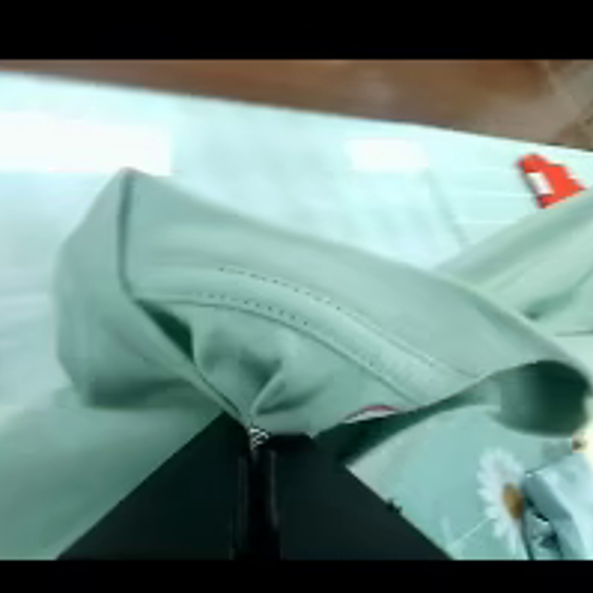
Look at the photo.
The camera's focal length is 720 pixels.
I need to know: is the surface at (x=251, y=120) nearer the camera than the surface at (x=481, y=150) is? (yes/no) yes
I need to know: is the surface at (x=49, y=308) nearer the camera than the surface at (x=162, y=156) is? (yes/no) yes
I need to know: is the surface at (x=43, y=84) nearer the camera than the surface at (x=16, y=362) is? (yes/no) no
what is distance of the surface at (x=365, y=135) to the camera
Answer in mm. 905 mm
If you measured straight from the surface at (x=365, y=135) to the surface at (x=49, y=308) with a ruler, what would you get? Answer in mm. 533 mm
